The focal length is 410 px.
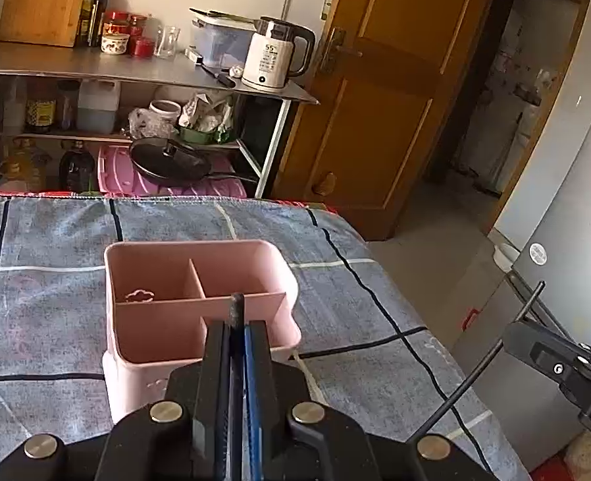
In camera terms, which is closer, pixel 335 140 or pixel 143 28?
pixel 143 28

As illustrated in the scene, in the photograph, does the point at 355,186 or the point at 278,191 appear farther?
the point at 355,186

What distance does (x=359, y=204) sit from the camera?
1.964 metres

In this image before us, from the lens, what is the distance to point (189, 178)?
135.2 cm

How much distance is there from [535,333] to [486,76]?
11.558 ft

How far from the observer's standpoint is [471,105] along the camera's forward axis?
10.199ft

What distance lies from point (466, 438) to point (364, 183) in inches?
61.52

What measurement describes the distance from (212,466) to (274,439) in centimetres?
1.4

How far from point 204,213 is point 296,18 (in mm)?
1368

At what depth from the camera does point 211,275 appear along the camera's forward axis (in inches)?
13.72

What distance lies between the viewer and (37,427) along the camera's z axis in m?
0.267

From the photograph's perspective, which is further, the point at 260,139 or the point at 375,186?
the point at 375,186

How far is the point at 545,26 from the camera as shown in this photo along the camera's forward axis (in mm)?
2649

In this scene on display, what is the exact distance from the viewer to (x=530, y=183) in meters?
2.529

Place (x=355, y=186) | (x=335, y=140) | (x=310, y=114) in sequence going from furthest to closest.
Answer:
(x=355, y=186)
(x=335, y=140)
(x=310, y=114)

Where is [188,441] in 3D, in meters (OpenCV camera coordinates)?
(-0.021, 0.042, 0.074)

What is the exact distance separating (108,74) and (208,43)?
446 mm

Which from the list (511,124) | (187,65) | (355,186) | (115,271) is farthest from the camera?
(511,124)

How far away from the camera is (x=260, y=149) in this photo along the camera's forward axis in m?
1.567

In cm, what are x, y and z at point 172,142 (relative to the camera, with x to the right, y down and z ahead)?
(-42.3, -34.2, 133.7)

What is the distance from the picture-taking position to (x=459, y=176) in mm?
3492

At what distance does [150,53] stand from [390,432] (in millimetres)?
1427

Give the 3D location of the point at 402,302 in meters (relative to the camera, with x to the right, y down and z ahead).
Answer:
(0.161, 0.092, 0.588)
